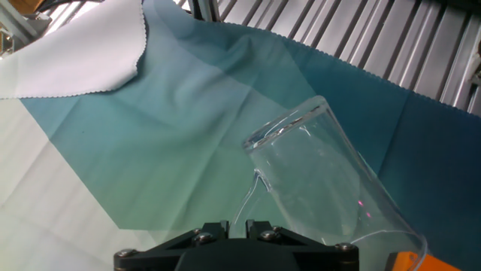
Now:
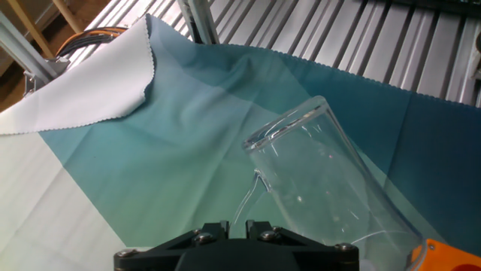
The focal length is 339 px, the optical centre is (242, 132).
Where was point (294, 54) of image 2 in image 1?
[295, 38]
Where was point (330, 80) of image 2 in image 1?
[331, 69]
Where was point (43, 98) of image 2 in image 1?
[23, 60]
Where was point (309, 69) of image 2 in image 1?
[310, 56]
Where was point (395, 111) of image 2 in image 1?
[392, 109]
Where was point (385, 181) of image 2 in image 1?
[375, 180]
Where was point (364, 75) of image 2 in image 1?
[365, 68]
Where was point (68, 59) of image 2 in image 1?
[49, 17]
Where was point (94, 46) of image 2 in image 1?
[79, 3]
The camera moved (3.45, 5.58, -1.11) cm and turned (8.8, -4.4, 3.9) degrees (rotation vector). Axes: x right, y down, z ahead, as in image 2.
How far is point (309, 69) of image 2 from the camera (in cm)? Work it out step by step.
Match in image 1: (310, 56)
Lens distortion: small
Corrected for the turn = (310, 56) rotated by (-8.8, 4.4, -3.9) degrees = (332, 103)
Parallax in y = 103 − 69 = 34 px
Pixels from centre = 103 − 132 = -29 px
Depth = (focal length × move down − pixels from centre × move ahead) / parallax = (339 × 5.58 − (-29) × (-1.11)) / 34 = (1891.62 − 32.19) / 34 = 1859.43 / 34 = 54.7 cm
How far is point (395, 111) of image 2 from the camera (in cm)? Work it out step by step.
Match in image 1: (392, 109)
Lens distortion: small
Corrected for the turn = (392, 109) rotated by (-8.8, 4.4, -3.9) degrees = (424, 150)
Parallax in y = 150 − 111 = 39 px
Pixels from centre = 150 − 132 = 18 px
Depth = (focal length × move down − pixels from centre × move ahead) / parallax = (339 × 5.58 − 18 × (-1.11)) / 39 = (1891.62 − (-19.98)) / 39 = 1911.6 / 39 = 49.0 cm
